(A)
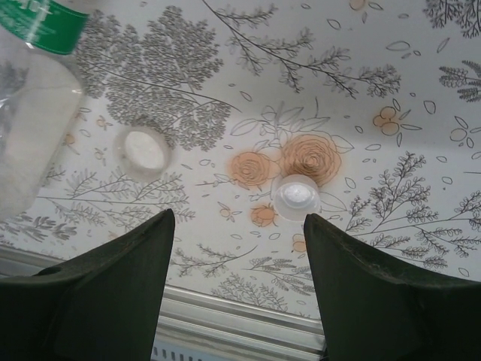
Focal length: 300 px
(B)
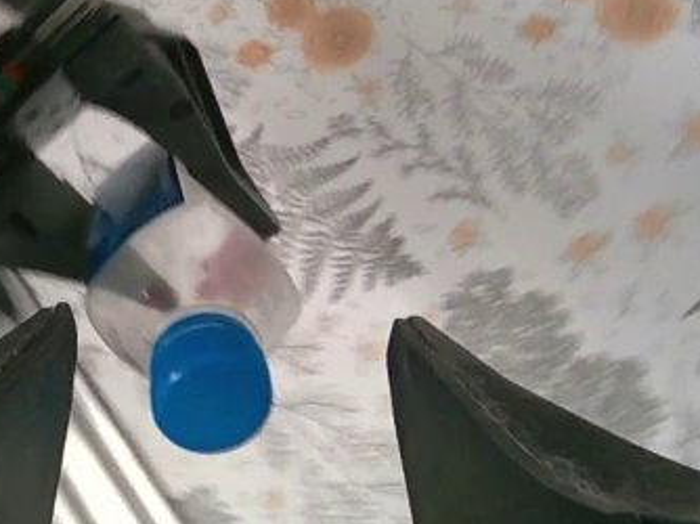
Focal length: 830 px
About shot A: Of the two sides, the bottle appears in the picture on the left.
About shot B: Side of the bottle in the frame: left.
